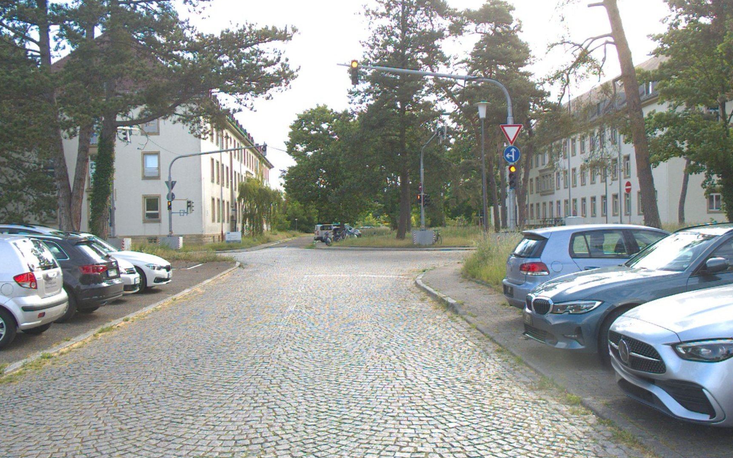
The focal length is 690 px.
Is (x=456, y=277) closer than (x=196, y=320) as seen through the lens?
No

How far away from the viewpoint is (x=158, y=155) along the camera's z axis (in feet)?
189

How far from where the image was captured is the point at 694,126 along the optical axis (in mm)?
34999

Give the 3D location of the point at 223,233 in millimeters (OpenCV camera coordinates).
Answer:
(-14073, 390, 67297)

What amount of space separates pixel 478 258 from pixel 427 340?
993cm

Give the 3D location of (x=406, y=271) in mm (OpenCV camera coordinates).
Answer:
(1439, 1417, 24372)

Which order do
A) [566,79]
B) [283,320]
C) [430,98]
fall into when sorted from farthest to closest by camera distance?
[430,98] → [566,79] → [283,320]

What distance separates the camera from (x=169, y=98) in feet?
104

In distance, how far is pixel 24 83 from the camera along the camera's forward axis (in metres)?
23.2

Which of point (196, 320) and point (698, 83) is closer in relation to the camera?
point (196, 320)

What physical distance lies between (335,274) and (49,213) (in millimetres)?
36811

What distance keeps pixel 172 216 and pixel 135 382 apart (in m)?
43.0

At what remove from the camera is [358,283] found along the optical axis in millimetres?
19045

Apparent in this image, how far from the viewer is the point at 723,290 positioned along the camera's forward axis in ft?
20.2

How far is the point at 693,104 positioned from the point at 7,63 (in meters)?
32.8

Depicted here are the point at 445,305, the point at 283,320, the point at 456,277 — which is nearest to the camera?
the point at 283,320

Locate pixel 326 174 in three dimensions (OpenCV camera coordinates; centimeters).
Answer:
(-405, -517, 6896)

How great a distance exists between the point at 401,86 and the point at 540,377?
46.9m

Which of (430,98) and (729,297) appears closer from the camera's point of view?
(729,297)

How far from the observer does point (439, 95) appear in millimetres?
48659

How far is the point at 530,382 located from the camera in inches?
281

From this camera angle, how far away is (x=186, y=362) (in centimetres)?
810

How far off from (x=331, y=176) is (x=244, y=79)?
119 ft
